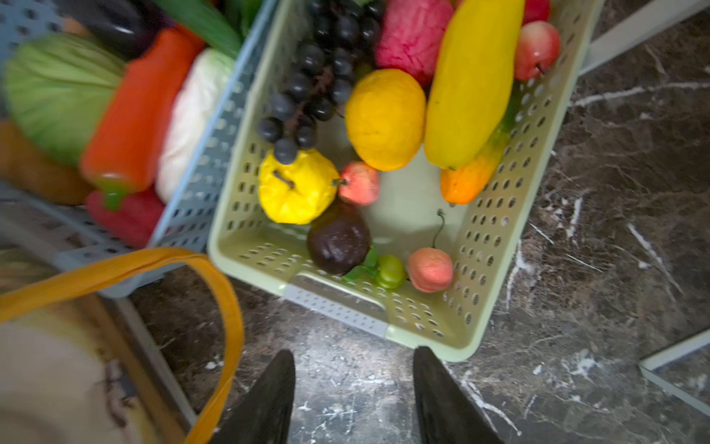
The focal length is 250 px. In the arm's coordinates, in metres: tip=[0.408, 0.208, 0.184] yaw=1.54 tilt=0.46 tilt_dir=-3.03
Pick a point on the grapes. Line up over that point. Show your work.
Grapes: pixel (315, 77)
Where the gripper would land: (362, 274)
Offset right in the picture ≈ -0.034 m
Offset up in the picture ≈ 0.148 m
Picture right, in the arm's axes = (cos(yaw), sin(yaw)) = (cos(1.54), sin(1.54)) = (0.031, 1.000)
Picture up, in the arm's axes = (-sin(yaw), cos(yaw)) = (-1.000, 0.031)
Move = offset right × picture right + offset up × picture up = -0.034 × (0.031, 1.000) + 0.148 × (-1.000, 0.031) = (-0.149, -0.029) m
Target = tip + move = (0.408, 0.208) + (-0.149, -0.029) = (0.259, 0.179) m
Distance to move = √((-0.149)² + (-0.029)²) = 0.152 m
Lined up before the move (within 0.02 m)? 0.152 ≥ 0.02, so no
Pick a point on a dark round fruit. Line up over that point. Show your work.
Dark round fruit: pixel (338, 238)
Where the gripper would land: (362, 274)
Offset right in the picture ≈ -0.019 m
Offset up in the picture ≈ 0.034 m
Picture right, in the arm's axes = (cos(yaw), sin(yaw)) = (cos(1.54), sin(1.54)) = (0.031, 1.000)
Picture up, in the arm's axes = (-sin(yaw), cos(yaw)) = (-1.000, 0.031)
Move = offset right × picture right + offset up × picture up = -0.019 × (0.031, 1.000) + 0.034 × (-1.000, 0.031) = (-0.035, -0.018) m
Target = tip + move = (0.408, 0.208) + (-0.035, -0.018) = (0.373, 0.190) m
Distance to move = √((-0.035)² + (-0.018)²) = 0.039 m
Lined up before the move (within 0.02 m)? 0.039 ≥ 0.02, so no
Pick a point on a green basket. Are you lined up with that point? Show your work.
Green basket: pixel (422, 334)
Where the gripper would land: (362, 274)
Offset right in the picture ≈ 0.045 m
Offset up in the picture ≈ -0.030 m
Picture right, in the arm's axes = (cos(yaw), sin(yaw)) = (cos(1.54), sin(1.54)) = (0.031, 1.000)
Picture up, in the arm's axes = (-sin(yaw), cos(yaw)) = (-1.000, 0.031)
Move = offset right × picture right + offset up × picture up = 0.045 × (0.031, 1.000) + (-0.030) × (-1.000, 0.031) = (0.031, 0.044) m
Target = tip + move = (0.408, 0.208) + (0.031, 0.044) = (0.439, 0.252) m
Distance to move = √(0.031² + 0.044²) = 0.054 m
Lined up (within 0.02 m)? 0.054 ≥ 0.02, so no
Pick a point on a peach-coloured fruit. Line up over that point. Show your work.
Peach-coloured fruit: pixel (430, 268)
Where the gripper would land: (362, 274)
Offset right in the picture ≈ 0.060 m
Offset up in the picture ≈ 0.009 m
Picture right, in the arm's axes = (cos(yaw), sin(yaw)) = (cos(1.54), sin(1.54)) = (0.031, 1.000)
Picture up, in the arm's axes = (-sin(yaw), cos(yaw)) = (-1.000, 0.031)
Move = offset right × picture right + offset up × picture up = 0.060 × (0.031, 1.000) + 0.009 × (-1.000, 0.031) = (-0.007, 0.060) m
Target = tip + move = (0.408, 0.208) + (-0.007, 0.060) = (0.401, 0.268) m
Distance to move = √((-0.007)² + 0.060²) = 0.060 m
Lined up before the move (within 0.02 m)? 0.060 ≥ 0.02, so no
